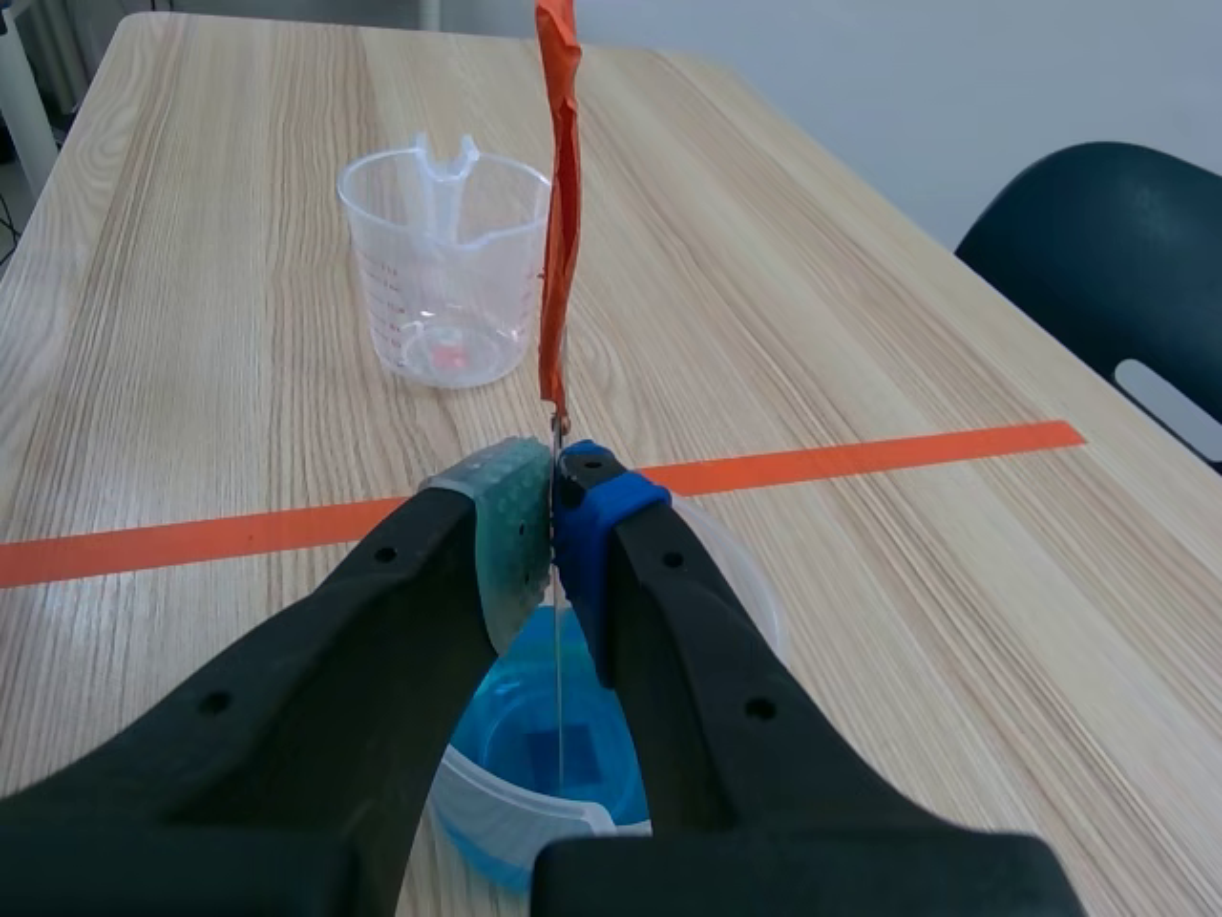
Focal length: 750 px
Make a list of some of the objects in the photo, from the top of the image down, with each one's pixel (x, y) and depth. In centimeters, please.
1. dark chair: [1114, 249]; 58.5 cm
2. clear plastic measuring cup: [447, 255]; 29.6 cm
3. orange tape strip: [73, 556]; 25.9 cm
4. plastic cup with blue liquid: [487, 833]; 18.2 cm

